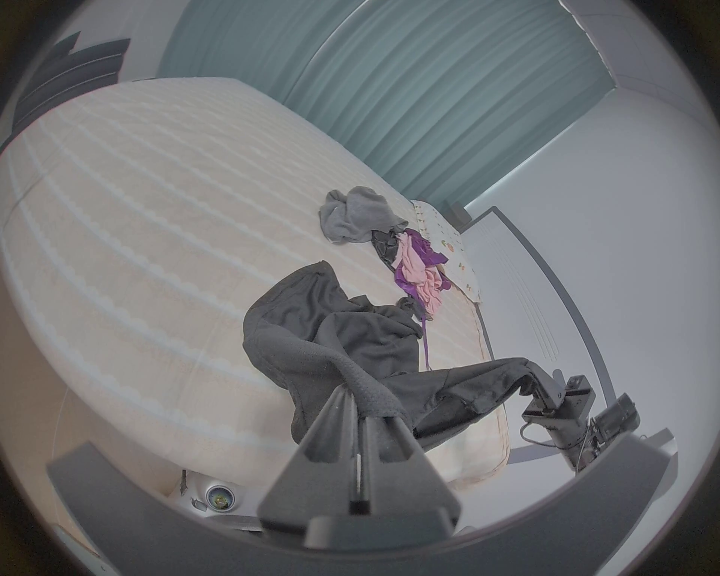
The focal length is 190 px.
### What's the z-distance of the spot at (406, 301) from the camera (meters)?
0.504

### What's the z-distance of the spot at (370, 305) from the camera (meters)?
0.394

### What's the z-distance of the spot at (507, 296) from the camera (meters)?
0.840

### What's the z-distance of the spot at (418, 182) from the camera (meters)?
1.481

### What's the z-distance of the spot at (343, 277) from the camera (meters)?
0.429

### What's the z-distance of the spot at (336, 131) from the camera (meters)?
1.224

